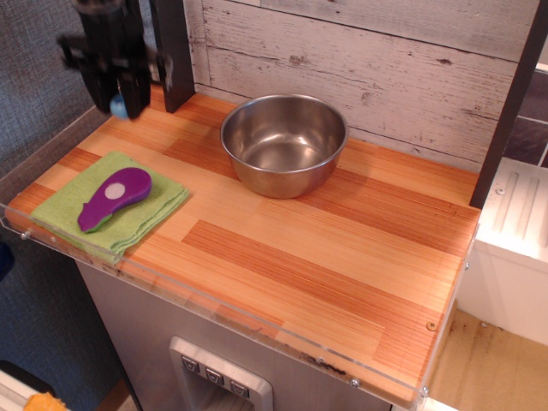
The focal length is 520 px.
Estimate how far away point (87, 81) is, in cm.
45.5
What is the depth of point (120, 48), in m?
0.426
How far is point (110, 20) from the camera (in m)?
0.404
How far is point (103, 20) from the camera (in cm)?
40.4
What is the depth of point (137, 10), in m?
0.436
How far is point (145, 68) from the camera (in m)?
0.445
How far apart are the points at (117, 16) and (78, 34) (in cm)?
5.7
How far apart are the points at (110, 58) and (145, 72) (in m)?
0.031
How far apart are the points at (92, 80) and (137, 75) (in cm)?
4.7
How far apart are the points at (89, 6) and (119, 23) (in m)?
0.030
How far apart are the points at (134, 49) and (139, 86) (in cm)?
3.1
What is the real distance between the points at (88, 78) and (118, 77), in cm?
2.6
